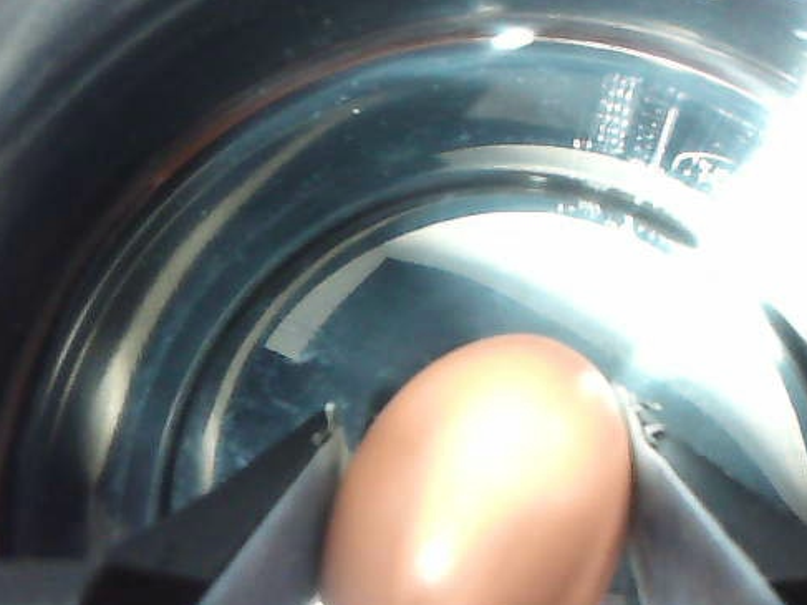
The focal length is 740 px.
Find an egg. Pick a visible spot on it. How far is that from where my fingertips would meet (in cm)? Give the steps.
Where the fingertips would meet: at (480, 425), depth ≈ 13.4 cm
Egg: at (481, 508), depth ≈ 9.5 cm
Ahead = object depth - fingertip depth = 9.5 - 13.4 = -3.9 cm
Right of the fingertips ≈ 0.0 cm
Down from the fingertips ≈ 0.3 cm
Distance = √(ahead² + right² + down²) = √((-3.9)² + 0.0² + 0.3²) = 3.9 cm
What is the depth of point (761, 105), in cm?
13.2
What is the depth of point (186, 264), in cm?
14.6
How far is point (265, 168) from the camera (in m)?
0.14
